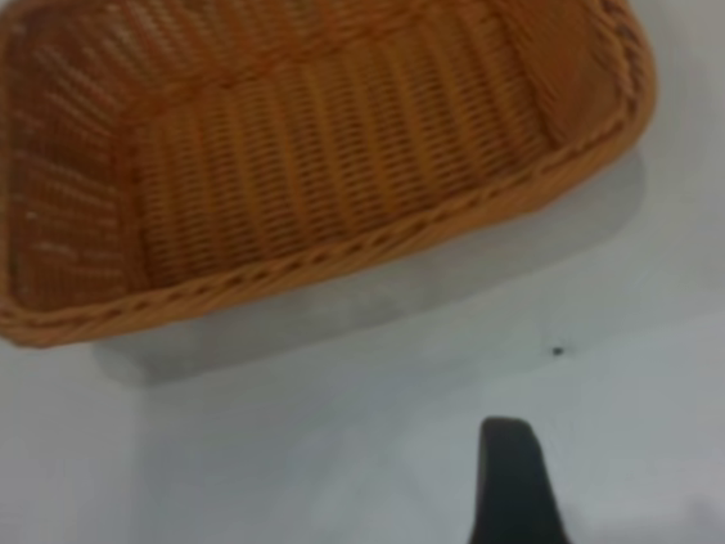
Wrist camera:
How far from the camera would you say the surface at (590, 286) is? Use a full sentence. The estimated depth of the surface at (590, 286) from the camera is 365 millimetres.
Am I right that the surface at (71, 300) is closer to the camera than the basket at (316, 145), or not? yep
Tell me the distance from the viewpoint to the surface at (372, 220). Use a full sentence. The depth of the surface at (372, 220) is 400 millimetres.
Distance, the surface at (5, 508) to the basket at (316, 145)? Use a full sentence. The distance separating the surface at (5, 508) and the basket at (316, 145) is roughly 245 millimetres.
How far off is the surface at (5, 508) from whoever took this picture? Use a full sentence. The camera sees the surface at (5, 508) at a depth of 397 millimetres.
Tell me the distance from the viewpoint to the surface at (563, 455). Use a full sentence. Measured from the camera, the surface at (563, 455) is 341 millimetres away.
